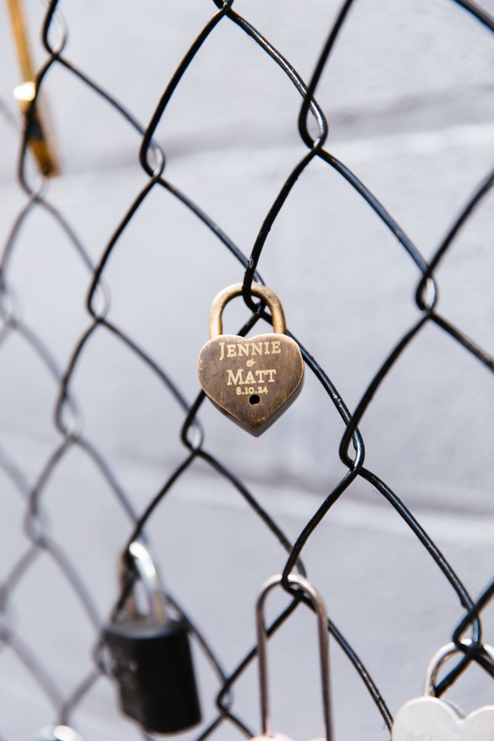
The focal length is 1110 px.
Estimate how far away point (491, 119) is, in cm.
33.7
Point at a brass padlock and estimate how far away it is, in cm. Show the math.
Pixel: (251, 366)
Edges: (239, 283), (260, 434)
Apparent span = √((260 - 239)² + (434 - 283)²) = 152 px
Physical span ≈ 3.8 cm
Depth = focal length · physical span / apparent span = 1110 · 3.8 / 152 = 27.8 cm
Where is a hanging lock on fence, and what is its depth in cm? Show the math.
Pixel: (153, 657)
Edges: (131, 543), (167, 733)
Apparent span = √((167 - 131)² + (733 - 543)²) = 193 px
Physical span ≈ 6.3 cm
Depth = focal length · physical span / apparent span = 1110 · 6.3 / 193 = 36.2 cm
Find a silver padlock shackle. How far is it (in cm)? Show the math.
Pixel: (147, 580)
Edges: (133, 541), (162, 625)
Apparent span = √((162 - 133)² + (625 - 541)²) = 89 px
Physical span ≈ 3.0 cm
Depth = focal length · physical span / apparent span = 1110 · 3.0 / 89 = 37.4 cm
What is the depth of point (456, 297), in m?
0.351
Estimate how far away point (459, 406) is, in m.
0.360
